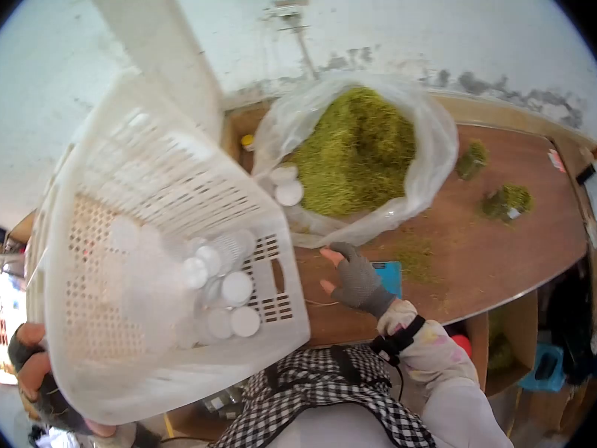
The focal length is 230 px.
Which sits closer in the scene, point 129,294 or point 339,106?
point 129,294

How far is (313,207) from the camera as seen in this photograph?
2.206ft

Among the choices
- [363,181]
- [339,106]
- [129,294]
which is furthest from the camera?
[363,181]

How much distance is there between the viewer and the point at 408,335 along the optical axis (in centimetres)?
36.3

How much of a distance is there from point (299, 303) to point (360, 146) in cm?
47.6

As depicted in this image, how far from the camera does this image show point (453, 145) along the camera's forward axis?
0.535 m

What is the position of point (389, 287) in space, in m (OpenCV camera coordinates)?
(0.244, 0.167, 0.561)

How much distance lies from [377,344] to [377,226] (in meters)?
0.299

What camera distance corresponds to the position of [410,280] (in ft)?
1.862

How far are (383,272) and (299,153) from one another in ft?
1.402

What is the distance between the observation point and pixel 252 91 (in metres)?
0.612

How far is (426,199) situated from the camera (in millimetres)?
572

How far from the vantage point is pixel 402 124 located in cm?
64.0

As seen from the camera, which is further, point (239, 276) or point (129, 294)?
point (239, 276)

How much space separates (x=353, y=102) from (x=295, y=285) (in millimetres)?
516

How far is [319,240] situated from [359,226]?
0.115 metres

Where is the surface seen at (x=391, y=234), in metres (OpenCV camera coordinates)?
(0.267, 0.028, 0.617)

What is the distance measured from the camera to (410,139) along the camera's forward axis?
64.1cm

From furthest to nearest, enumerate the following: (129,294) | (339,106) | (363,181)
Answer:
(363,181) > (339,106) > (129,294)

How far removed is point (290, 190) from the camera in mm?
668

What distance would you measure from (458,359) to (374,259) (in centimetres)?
37.6

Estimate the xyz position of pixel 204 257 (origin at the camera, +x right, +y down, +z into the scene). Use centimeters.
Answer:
(-24.7, 8.7, 56.6)
